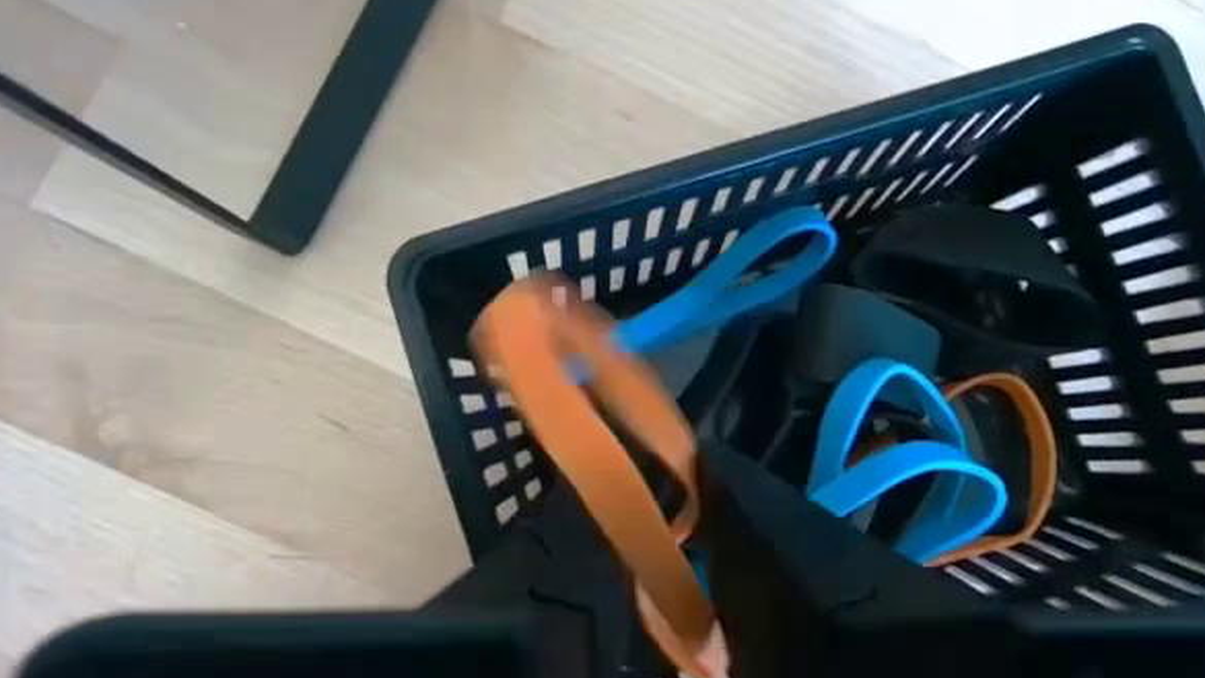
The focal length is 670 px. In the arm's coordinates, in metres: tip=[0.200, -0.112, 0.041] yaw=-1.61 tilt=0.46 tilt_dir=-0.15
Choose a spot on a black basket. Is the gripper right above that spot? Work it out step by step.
Black basket: at (571, 246)
Where the gripper would land: (671, 471)
Error right in the picture ≈ -0.017 m
Error up in the picture ≈ 0.041 m
Picture right, in the arm's axes = (cos(yaw), sin(yaw)) = (cos(-1.61), sin(-1.61)) = (-0.039, -0.999)
Picture up, in the arm's axes = (-sin(yaw), cos(yaw)) = (0.999, -0.039)
Move = error right * picture right + error up * picture up = -0.017 * (-0.039, -0.999) + 0.041 * (0.999, -0.039) = (0.042, 0.015) m
Goal = tip + move = (0.200, -0.112) + (0.042, 0.015) = (0.242, -0.097) m
Distance to move = sqrt(0.042^2 + 0.015^2) = 0.045 m
Lined up (within 0.02 m)? 0.045 >= 0.02, so no
